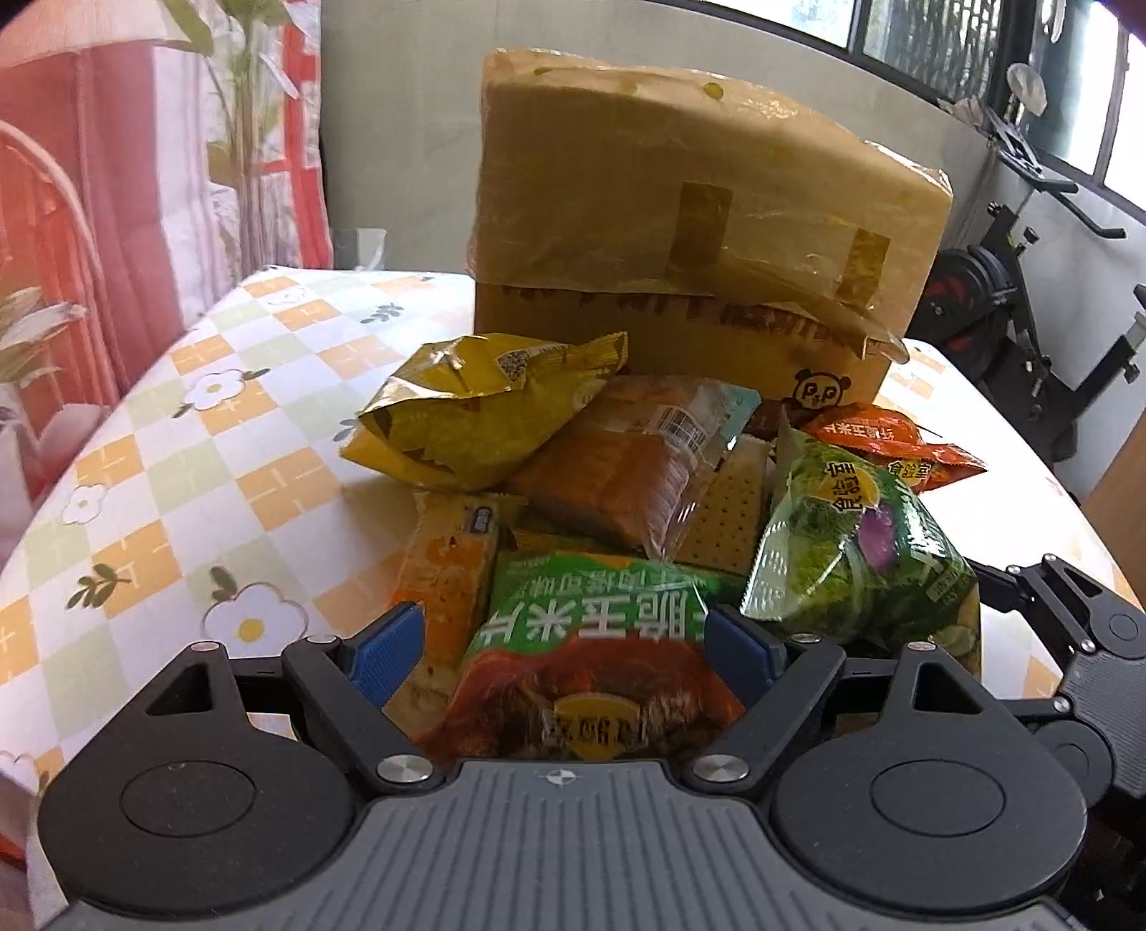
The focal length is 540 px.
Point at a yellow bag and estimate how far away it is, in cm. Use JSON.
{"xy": [467, 409], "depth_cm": 22.3}
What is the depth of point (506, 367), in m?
0.233
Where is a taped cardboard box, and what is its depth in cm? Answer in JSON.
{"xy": [634, 195], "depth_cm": 25.2}
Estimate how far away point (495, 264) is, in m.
0.281
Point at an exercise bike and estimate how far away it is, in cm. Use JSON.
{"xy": [973, 311], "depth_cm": 122.6}
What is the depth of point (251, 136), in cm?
47.0
